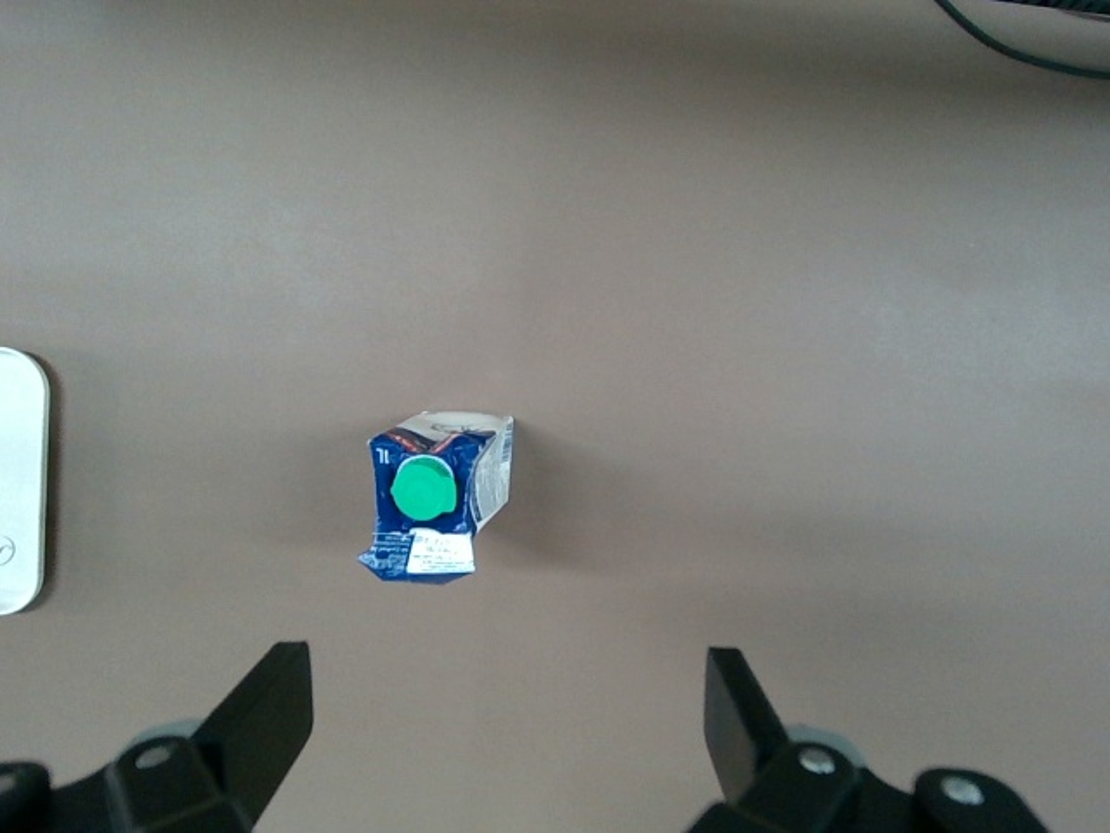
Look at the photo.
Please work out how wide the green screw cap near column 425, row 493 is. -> The green screw cap near column 425, row 493: about 3.3 centimetres.
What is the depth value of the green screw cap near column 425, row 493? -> 34.5 centimetres from the camera.
